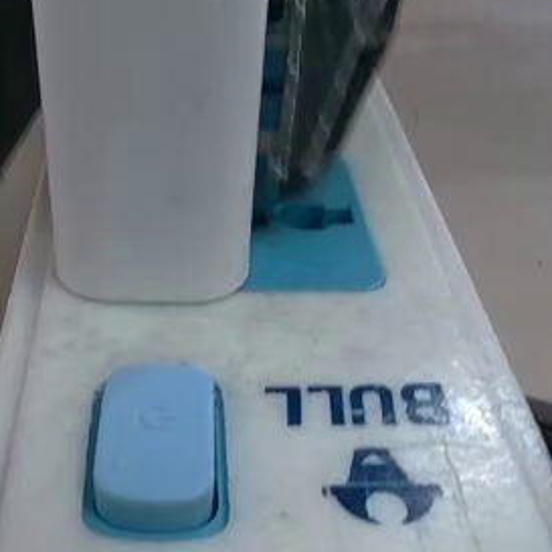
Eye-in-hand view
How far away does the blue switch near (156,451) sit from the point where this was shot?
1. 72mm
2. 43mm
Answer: 1
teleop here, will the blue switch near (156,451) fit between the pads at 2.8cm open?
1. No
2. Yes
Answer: 2
